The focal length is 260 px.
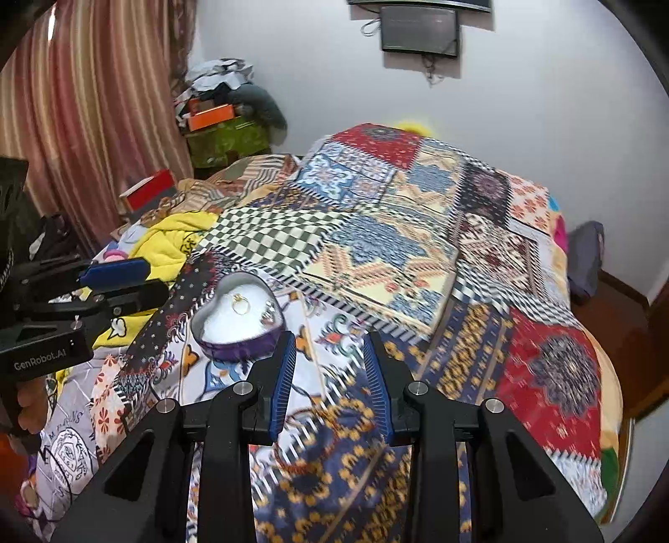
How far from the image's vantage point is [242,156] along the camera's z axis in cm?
149.6

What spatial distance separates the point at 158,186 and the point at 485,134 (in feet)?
5.51

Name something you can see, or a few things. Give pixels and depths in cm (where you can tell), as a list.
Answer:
- patchwork bedspread (376,259): 31.3 cm
- silver ring (267,317)
- gold ring (240,303)
- heart-shaped tin (239,334): 24.6 cm

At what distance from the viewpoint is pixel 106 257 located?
22.37 inches

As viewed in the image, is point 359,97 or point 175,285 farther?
point 359,97

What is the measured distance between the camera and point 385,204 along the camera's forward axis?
1.849ft

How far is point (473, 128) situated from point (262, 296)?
138.2 centimetres

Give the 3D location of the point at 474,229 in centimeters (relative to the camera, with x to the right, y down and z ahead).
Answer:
(33.3, -10.4, 50.3)

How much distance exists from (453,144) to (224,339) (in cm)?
144.4

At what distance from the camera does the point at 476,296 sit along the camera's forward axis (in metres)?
0.28

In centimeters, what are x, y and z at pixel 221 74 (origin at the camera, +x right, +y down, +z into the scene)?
(-65.8, -127.7, 115.9)

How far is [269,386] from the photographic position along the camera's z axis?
3.19 inches

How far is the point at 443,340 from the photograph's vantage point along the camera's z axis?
0.797 ft

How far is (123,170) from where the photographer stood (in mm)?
1246

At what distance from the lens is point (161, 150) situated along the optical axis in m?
1.38

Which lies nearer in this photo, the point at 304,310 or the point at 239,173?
the point at 304,310

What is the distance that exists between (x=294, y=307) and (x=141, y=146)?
1.85 meters

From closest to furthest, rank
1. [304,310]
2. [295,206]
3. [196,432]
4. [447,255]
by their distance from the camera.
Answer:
1. [196,432]
2. [304,310]
3. [447,255]
4. [295,206]
